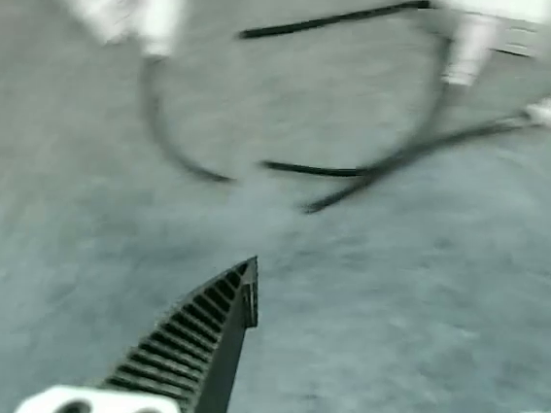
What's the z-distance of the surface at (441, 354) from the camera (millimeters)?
192 mm.
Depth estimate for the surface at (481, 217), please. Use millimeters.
213 mm.
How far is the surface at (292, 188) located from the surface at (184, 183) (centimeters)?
6.6 cm.
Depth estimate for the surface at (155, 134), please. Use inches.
11.1 in.
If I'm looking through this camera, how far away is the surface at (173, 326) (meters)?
0.098 m.
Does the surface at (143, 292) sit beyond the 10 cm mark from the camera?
Yes.
